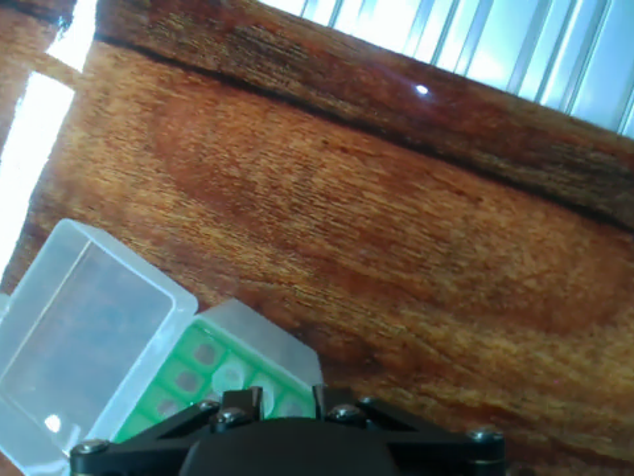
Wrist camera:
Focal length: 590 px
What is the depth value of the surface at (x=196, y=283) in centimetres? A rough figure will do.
44 centimeters

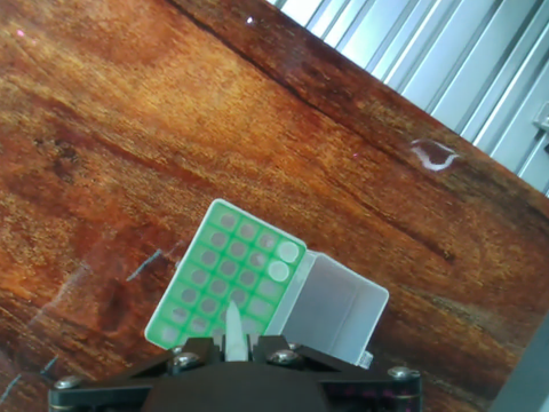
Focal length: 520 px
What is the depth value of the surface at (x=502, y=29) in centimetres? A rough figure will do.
59 centimeters

